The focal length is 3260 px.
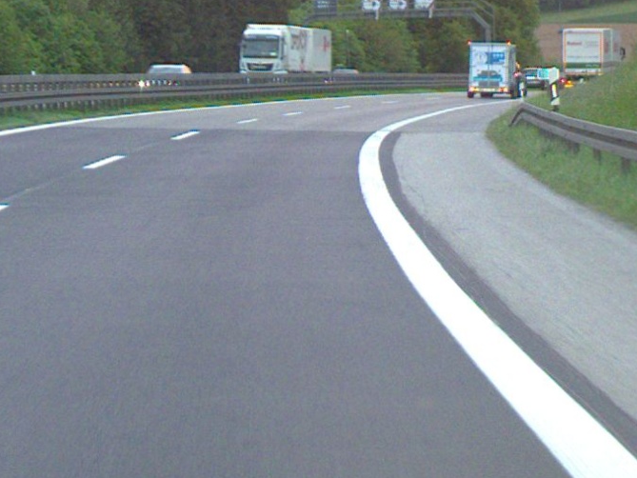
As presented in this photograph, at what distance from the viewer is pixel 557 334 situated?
731 inches

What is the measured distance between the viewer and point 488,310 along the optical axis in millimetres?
19923

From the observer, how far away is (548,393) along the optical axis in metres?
15.1

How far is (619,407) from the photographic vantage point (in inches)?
575

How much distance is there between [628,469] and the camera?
1234cm

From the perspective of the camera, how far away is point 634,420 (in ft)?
45.8

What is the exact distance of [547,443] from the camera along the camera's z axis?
13.1 meters

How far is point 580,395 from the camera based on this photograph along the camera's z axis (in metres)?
15.0

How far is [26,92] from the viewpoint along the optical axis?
236 ft
